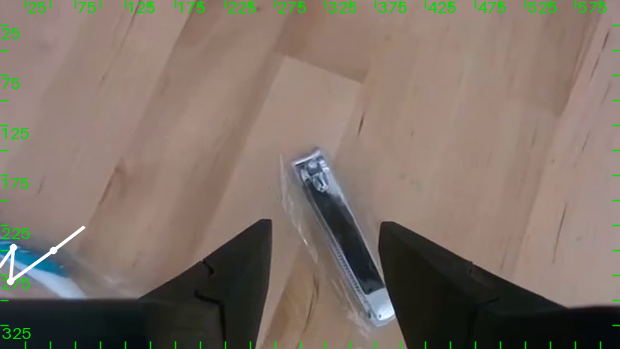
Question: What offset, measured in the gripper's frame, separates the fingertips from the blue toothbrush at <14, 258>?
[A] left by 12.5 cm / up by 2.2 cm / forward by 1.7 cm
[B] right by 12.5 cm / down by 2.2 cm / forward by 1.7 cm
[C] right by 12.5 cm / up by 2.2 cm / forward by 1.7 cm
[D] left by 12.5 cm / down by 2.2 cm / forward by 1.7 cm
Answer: [D] left by 12.5 cm / down by 2.2 cm / forward by 1.7 cm

